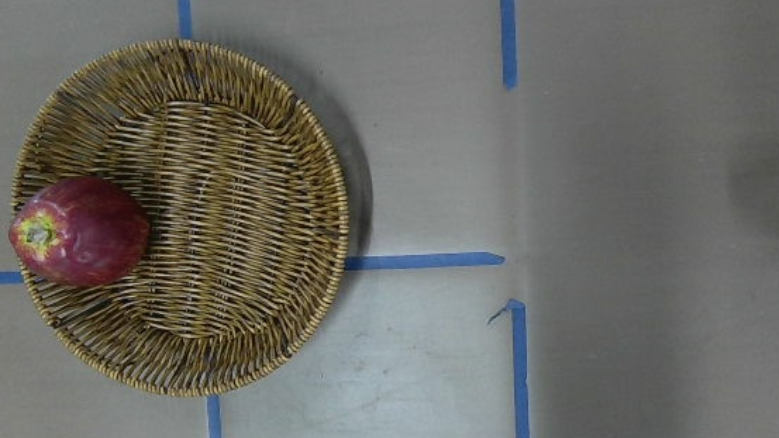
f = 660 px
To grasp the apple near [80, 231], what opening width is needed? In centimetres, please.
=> About 7.5 centimetres.
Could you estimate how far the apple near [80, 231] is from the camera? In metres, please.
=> I'd say 0.428 metres.
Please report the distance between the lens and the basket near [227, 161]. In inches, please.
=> Looks like 19.1 inches.
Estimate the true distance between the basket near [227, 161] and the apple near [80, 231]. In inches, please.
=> 4.4 inches
